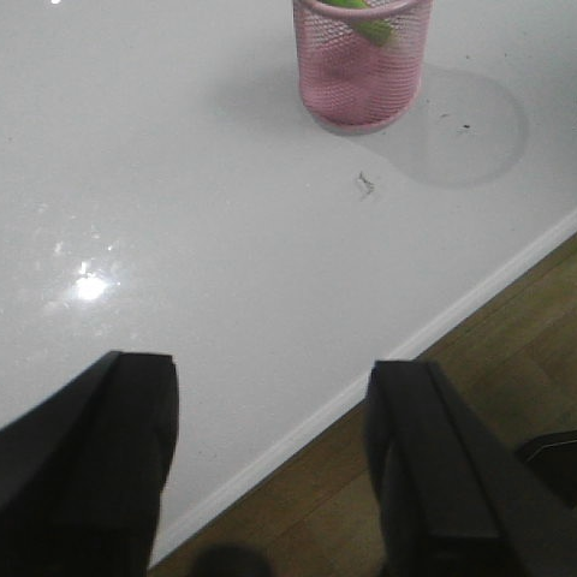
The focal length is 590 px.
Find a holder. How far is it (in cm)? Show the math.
Pixel: (358, 61)
Edges: (298, 67), (421, 67)
Apparent size = 421 − 298 = 123 px
Real size ≈ 7.5 cm
Depth = focal length × real size ÷ apparent size = 590 × 7.5 ÷ 123 = 36.0 cm
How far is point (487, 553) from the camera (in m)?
0.072
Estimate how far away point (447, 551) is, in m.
0.073
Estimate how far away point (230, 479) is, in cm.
30.6
